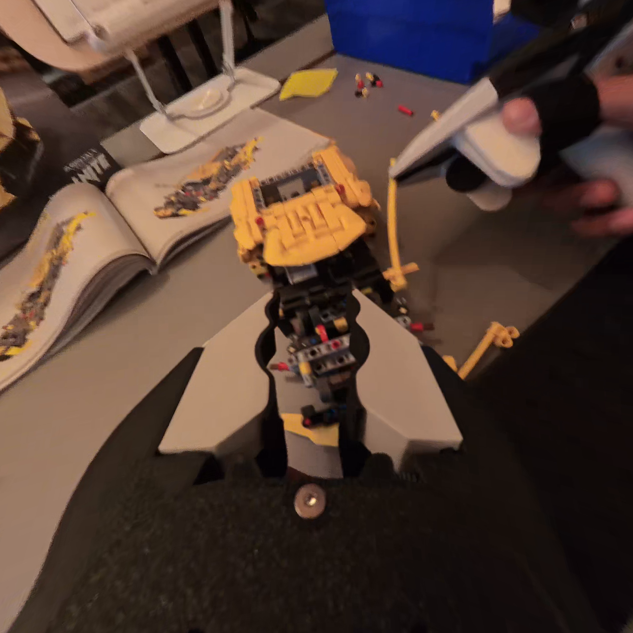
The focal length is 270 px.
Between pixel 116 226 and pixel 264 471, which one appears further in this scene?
pixel 116 226

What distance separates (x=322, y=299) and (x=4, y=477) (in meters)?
0.29

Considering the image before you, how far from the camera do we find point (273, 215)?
0.19m

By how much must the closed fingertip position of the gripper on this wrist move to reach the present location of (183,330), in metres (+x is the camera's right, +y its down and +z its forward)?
(-0.122, 0.028, 0.092)

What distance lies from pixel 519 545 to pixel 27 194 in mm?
545

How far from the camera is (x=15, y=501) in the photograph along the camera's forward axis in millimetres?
200

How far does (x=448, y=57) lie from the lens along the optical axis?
327 millimetres

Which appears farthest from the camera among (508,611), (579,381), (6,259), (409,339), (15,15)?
(6,259)

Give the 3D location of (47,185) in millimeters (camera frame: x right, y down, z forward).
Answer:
(-359, -175, 354)

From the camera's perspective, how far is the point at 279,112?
401 millimetres

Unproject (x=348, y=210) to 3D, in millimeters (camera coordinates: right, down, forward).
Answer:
(21, -71, 177)

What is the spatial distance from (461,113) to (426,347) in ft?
0.47

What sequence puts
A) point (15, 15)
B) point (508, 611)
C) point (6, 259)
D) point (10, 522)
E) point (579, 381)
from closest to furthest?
point (508, 611) < point (579, 381) < point (10, 522) < point (15, 15) < point (6, 259)

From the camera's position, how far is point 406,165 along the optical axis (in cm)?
16.9

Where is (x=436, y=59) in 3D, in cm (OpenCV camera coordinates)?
(15.3, -32.9, 34.0)

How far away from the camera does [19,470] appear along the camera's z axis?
0.21m

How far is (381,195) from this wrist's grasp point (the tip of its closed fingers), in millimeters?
178

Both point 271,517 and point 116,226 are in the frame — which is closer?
point 271,517

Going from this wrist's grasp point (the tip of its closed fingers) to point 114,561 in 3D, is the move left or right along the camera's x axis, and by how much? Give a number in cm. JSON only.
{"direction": "left", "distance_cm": 3.2}

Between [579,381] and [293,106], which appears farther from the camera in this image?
[293,106]

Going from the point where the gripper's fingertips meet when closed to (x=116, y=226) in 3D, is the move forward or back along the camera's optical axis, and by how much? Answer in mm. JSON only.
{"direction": "forward", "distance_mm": 138}

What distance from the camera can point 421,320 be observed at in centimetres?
20.2

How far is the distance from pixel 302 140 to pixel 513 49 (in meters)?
0.27

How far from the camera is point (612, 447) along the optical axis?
0.425ft

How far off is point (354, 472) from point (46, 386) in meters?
0.29

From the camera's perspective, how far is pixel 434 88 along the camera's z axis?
1.135 feet

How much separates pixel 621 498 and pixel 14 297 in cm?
54.0
